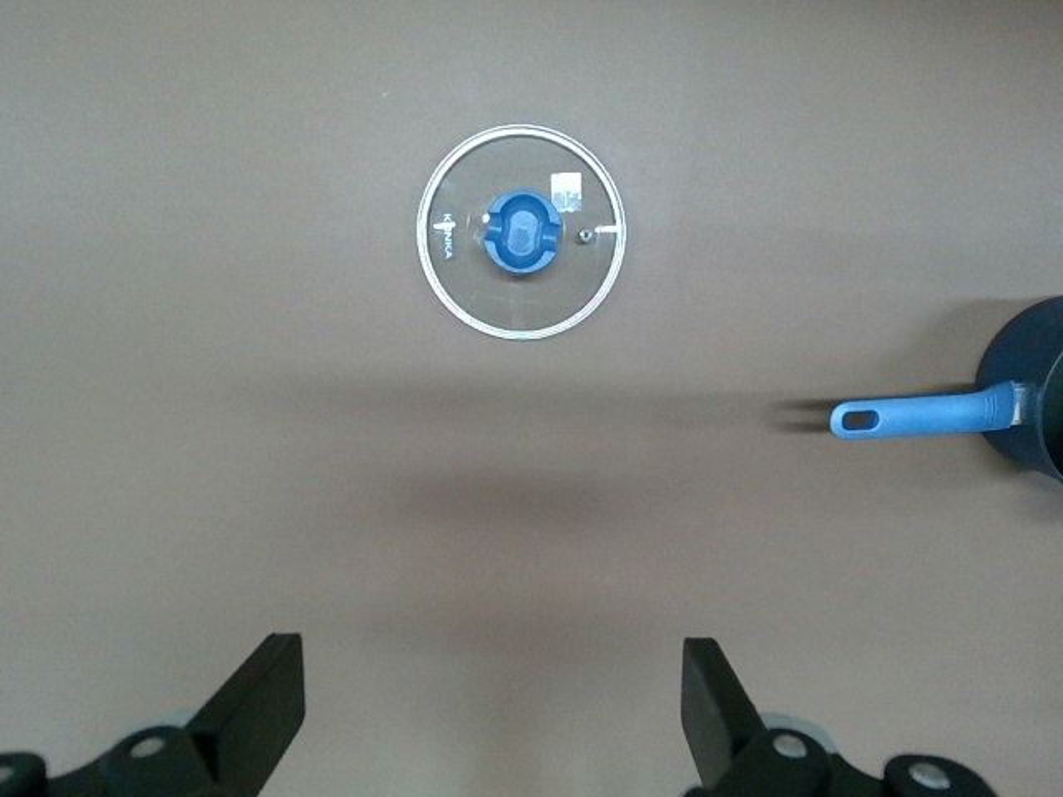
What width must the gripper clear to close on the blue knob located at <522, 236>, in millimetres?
Somewhere near 54 millimetres.
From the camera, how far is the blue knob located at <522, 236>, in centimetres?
That's 49 centimetres.
